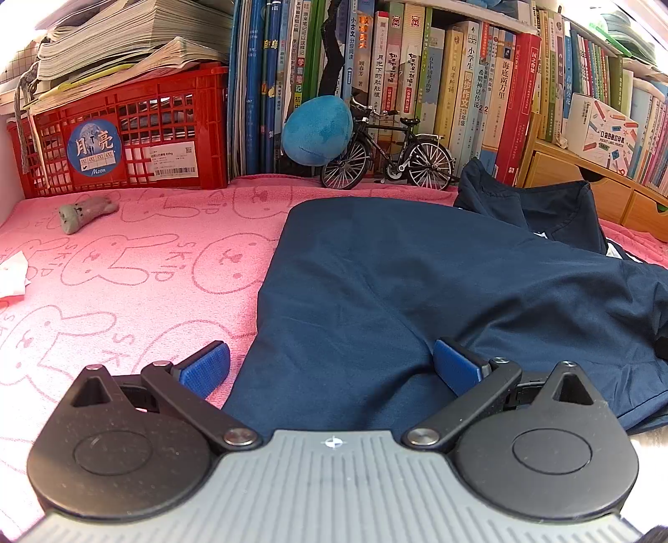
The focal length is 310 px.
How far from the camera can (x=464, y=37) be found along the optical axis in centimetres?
27.1

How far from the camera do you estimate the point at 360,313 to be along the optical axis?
0.15 meters

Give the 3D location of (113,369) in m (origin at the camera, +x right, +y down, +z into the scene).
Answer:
(-0.117, 0.053, 0.131)

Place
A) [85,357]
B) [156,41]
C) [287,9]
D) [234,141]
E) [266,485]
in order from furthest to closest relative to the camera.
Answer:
[234,141]
[287,9]
[156,41]
[85,357]
[266,485]

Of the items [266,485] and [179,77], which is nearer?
[266,485]

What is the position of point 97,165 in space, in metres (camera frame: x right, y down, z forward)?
(-0.294, -0.131, 0.293)

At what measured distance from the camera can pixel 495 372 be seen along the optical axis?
0.279 feet

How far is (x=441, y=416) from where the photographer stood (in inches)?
2.62

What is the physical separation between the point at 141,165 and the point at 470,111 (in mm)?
401

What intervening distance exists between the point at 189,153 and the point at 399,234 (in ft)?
0.80

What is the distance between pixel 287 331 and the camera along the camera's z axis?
5.28 inches

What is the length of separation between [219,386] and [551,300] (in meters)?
0.18

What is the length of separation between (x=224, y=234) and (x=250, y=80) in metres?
0.17

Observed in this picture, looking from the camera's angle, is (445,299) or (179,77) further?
(179,77)

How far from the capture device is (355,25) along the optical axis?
0.848 feet

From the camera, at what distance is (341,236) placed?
190 mm

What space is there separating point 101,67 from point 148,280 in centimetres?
20.3

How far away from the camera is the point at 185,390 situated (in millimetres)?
76

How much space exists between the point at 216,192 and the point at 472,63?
33.1 cm

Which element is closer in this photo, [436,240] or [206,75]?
[436,240]

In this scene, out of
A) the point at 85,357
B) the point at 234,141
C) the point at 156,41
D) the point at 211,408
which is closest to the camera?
the point at 211,408

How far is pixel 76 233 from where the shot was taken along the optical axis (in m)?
0.23

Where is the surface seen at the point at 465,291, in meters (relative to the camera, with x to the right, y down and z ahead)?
(0.070, 0.011, 0.154)
